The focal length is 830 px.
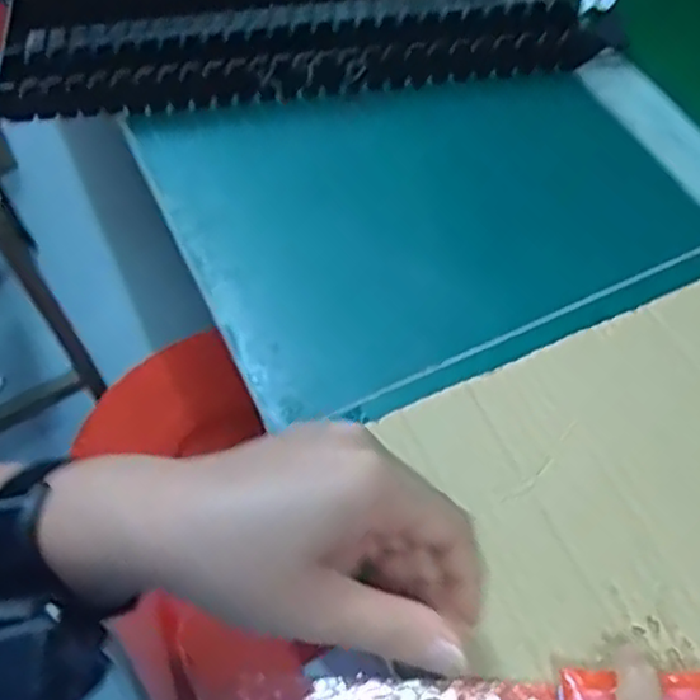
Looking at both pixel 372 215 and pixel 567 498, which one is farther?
pixel 372 215

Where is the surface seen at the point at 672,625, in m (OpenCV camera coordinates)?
(0.147, 0.126, 0.374)

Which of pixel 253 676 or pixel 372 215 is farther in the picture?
pixel 372 215

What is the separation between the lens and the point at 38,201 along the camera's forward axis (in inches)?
65.28

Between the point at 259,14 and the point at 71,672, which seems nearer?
the point at 71,672

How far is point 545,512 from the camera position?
1.335 ft

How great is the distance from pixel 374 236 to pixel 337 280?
0.043 metres

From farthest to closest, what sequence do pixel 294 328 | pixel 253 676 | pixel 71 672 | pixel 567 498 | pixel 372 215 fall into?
pixel 372 215
pixel 294 328
pixel 567 498
pixel 253 676
pixel 71 672

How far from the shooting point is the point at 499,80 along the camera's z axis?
0.584m

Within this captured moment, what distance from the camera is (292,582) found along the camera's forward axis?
0.303 m

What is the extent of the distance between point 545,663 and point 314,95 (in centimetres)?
40.1

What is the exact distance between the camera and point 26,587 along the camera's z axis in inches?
12.64

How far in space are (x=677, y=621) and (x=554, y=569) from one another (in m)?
0.059

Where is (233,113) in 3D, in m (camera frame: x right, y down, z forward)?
(-0.082, -0.167, 0.591)

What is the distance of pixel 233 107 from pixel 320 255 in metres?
0.147

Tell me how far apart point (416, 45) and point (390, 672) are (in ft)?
1.326

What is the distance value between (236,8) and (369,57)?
0.132 meters

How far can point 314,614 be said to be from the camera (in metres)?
0.303

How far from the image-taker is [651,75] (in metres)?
0.588

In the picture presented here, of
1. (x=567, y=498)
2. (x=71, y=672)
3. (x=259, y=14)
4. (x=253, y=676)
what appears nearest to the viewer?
(x=71, y=672)

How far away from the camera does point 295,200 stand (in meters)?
0.543

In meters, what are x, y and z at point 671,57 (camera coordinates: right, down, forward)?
(0.230, -0.209, 0.588)

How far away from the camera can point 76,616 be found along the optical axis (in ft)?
1.069
